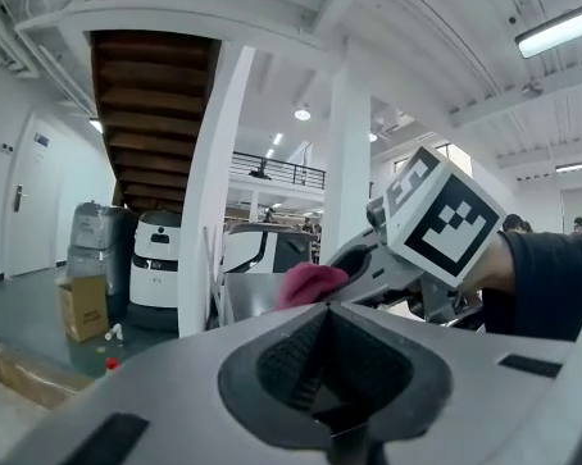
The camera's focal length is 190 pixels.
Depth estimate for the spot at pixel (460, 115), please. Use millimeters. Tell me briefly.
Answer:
The estimated depth of the spot at pixel (460, 115) from the camera is 1498 mm.
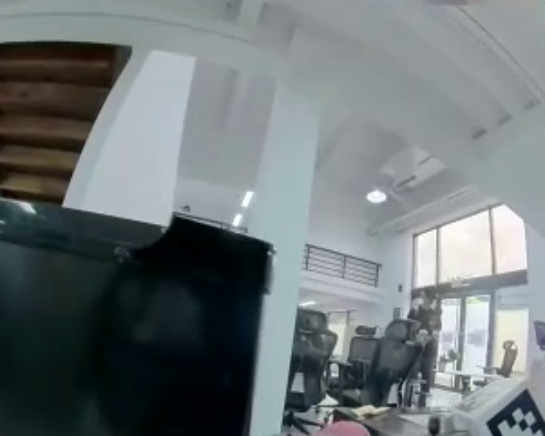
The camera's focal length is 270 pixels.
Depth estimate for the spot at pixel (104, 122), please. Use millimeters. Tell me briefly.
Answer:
The estimated depth of the spot at pixel (104, 122) from the camera is 1336 mm.
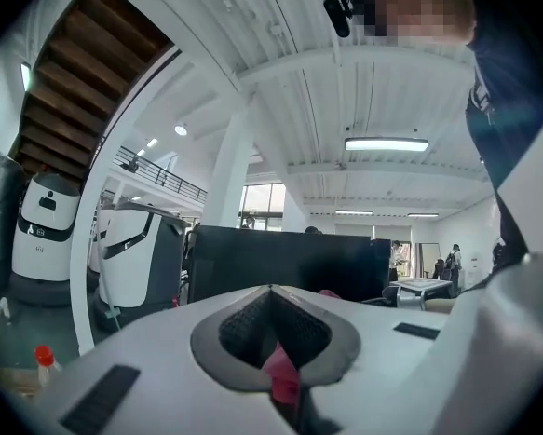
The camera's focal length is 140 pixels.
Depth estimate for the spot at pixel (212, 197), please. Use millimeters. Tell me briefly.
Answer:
The estimated depth of the spot at pixel (212, 197) from the camera is 1177 mm.
